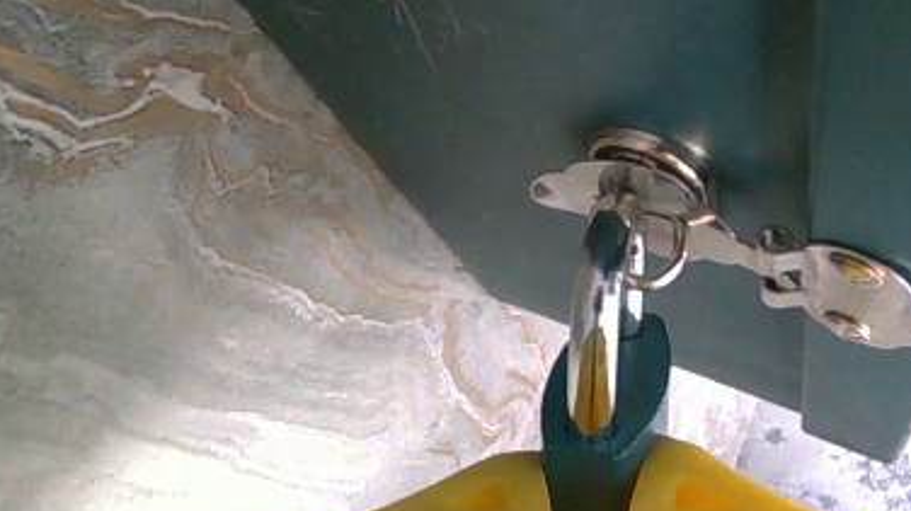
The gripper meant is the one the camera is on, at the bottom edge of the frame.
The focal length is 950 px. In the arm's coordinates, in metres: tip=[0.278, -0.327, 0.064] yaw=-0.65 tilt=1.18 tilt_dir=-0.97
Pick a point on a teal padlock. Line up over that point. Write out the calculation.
Teal padlock: at (606, 417)
Where the gripper would land: (195, 345)
Gap right in the image: about 0.001 m
Gap up in the image: about 0.015 m (measured in the arm's xy plane; from this camera angle, the point appears below the landing spot)
Image right, in the arm's axes = (cos(yaw), sin(yaw)) = (cos(-0.65), sin(-0.65)) = (0.796, -0.605)
Image up, in the arm's axes = (-sin(yaw), cos(yaw)) = (0.605, 0.796)
Move = gap right * image right + gap up * image up = 0.001 * (0.796, -0.605) + 0.015 * (0.605, 0.796) = (0.010, 0.011) m
Goal = tip + move = (0.278, -0.327) + (0.010, 0.011) = (0.288, -0.316) m
Distance to move = sqrt(0.010^2 + 0.011^2) = 0.015 m
Lined up before moving (within 0.02 m)? 0.015 < 0.02, so yes
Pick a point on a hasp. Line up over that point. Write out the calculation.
Hasp: at (766, 262)
Where the gripper would land: (195, 345)
Gap right in the image: about 0.025 m
Gap up in the image: about 0.014 m
Image right, in the arm's axes = (cos(yaw), sin(yaw)) = (cos(-0.65), sin(-0.65)) = (0.796, -0.605)
Image up, in the arm's axes = (-sin(yaw), cos(yaw)) = (0.605, 0.796)
Move = gap right * image right + gap up * image up = 0.025 * (0.796, -0.605) + 0.014 * (0.605, 0.796) = (0.028, -0.004) m
Goal = tip + move = (0.278, -0.327) + (0.028, -0.004) = (0.306, -0.331) m
Distance to move = sqrt(0.028^2 + (-0.004)^2) = 0.028 m
Lined up before moving (within 0.02 m)? 0.028 >= 0.02, so no
